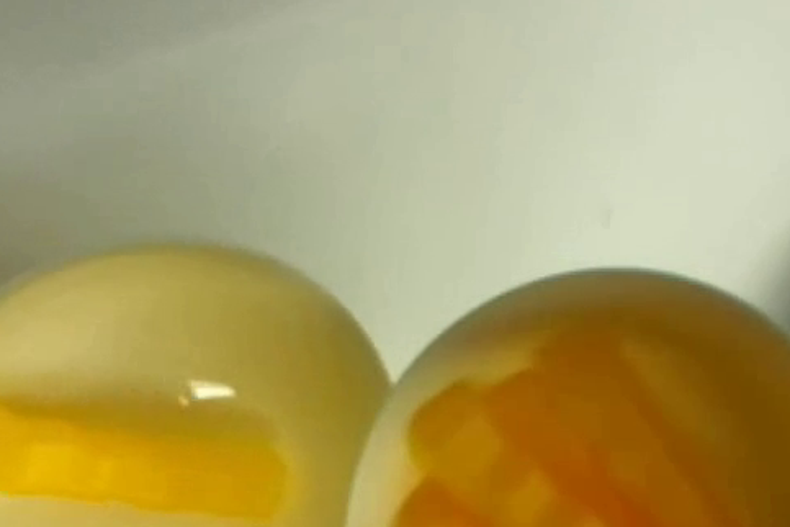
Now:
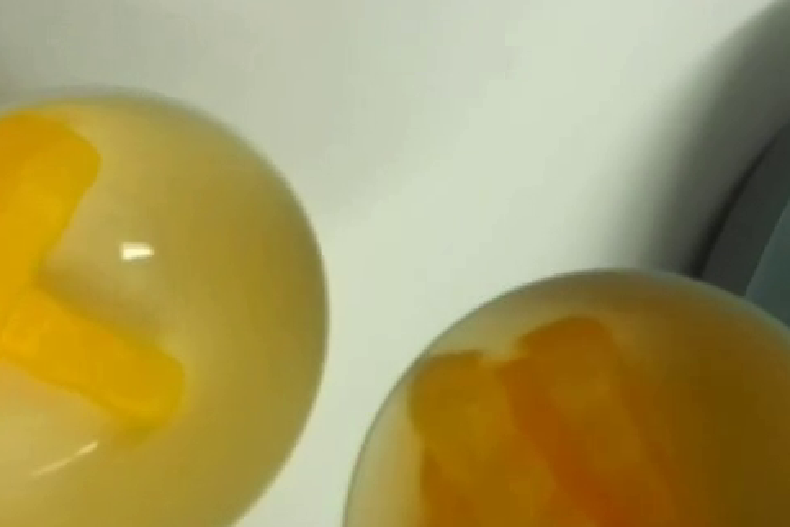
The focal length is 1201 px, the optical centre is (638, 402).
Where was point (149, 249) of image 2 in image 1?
[225, 388]
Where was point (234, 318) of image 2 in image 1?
[307, 458]
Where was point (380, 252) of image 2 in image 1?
hidden
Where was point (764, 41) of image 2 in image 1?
out of view
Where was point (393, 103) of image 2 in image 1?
[491, 256]
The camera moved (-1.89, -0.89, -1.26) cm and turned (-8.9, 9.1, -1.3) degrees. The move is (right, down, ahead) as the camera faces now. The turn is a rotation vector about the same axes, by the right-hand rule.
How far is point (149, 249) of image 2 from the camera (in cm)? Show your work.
Same point in image 1: (225, 388)
Lens distortion: small
With the camera's turn undone = (225, 388) rotated by (8.9, -9.1, 1.3) degrees = (-9, 179)
Shift in x = -9 - 149 = -158 px
Pixels from centre = -9 - 638 = -647 px
Depth = (focal length * move right - pixels from centre * move ahead) / shift = (1201 * (-1.89) - (-647) * (-1.26)) / (-158) = (-2269.89 - 815.22) / (-158) = -3085.11 / (-158) = 19.5 cm
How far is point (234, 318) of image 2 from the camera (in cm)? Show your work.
Same point in image 1: (307, 458)
Lens distortion: small
With the camera's turn undone = (307, 458) rotated by (8.9, -9.1, 1.3) degrees = (89, 258)
Shift in x = 89 - 234 = -145 px
Pixels from centre = 89 - 638 = -549 px
Depth = (focal length * move right - pixels from centre * move ahead) / shift = (1201 * (-1.89) - (-549) * (-1.26)) / (-145) = (-2269.89 - 691.74) / (-145) = -2961.63 / (-145) = 20.4 cm
